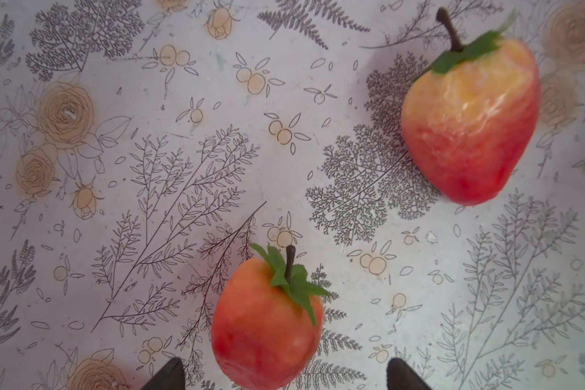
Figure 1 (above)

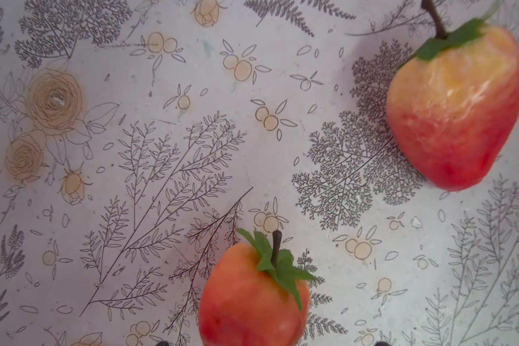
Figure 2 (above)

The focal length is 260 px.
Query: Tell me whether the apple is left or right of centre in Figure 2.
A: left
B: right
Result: B
